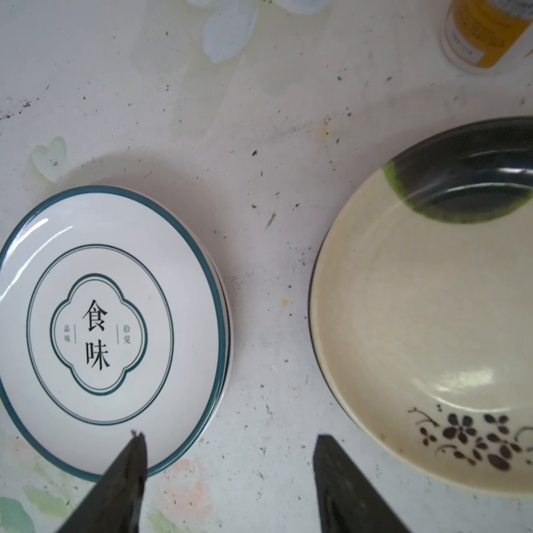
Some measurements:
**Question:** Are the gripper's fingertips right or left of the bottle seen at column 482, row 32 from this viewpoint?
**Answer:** left

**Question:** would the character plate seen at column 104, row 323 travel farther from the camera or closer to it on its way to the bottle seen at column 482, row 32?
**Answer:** closer

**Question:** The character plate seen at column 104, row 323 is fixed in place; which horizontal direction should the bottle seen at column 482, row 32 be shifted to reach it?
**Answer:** left

